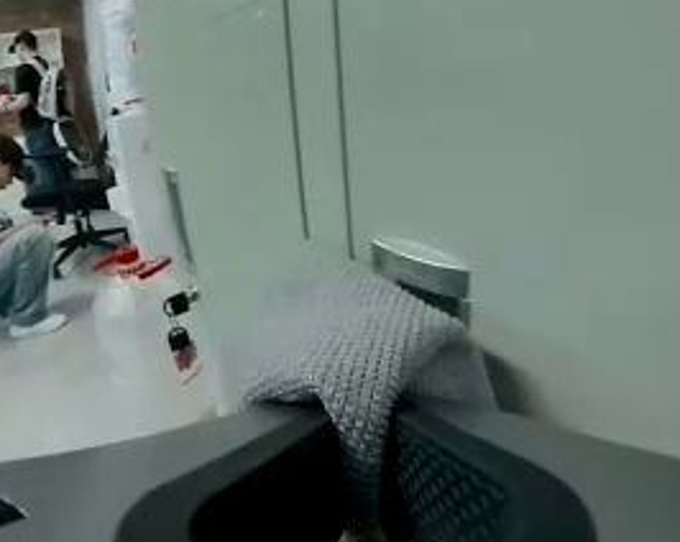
Prompt: Could you figure out which of the spot at (x=591, y=49) and the spot at (x=366, y=379) is farther away? Format: JSON
Response: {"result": "spot at (x=366, y=379)"}

Prompt: please estimate depth for the cloth at (x=354, y=361)
Answer in centimeters. Format: JSON
Response: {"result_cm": 10.4}

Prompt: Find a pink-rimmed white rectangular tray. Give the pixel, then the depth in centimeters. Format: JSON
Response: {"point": null, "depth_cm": null}

